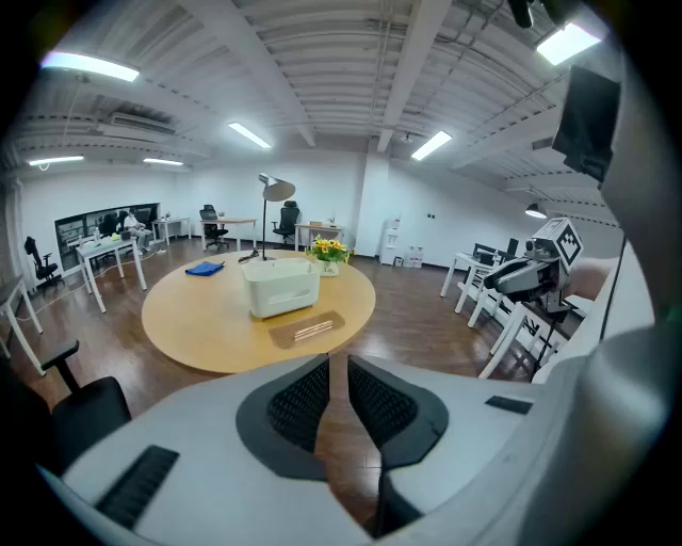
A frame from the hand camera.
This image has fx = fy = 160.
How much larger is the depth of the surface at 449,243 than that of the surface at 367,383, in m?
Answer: 4.17m
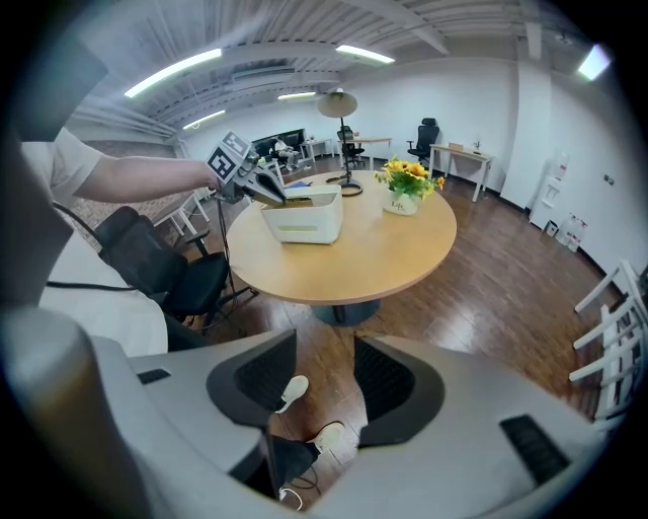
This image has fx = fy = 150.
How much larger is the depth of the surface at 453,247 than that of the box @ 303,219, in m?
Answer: 0.94m
